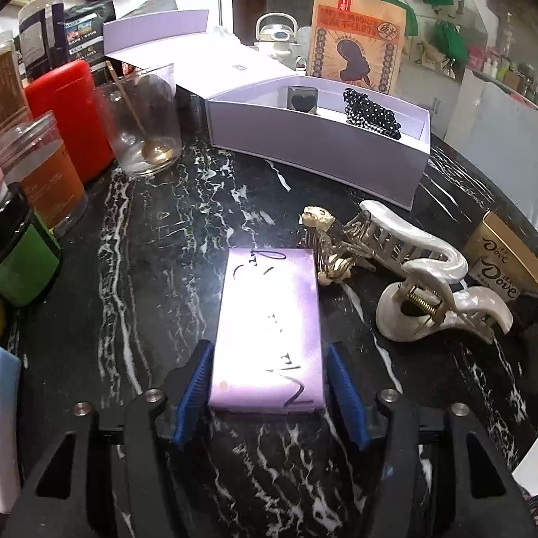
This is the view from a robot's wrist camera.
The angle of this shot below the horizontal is 53°.
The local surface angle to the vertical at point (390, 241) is 14°.
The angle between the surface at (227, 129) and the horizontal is 89°.
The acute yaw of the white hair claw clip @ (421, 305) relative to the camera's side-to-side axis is 40°.
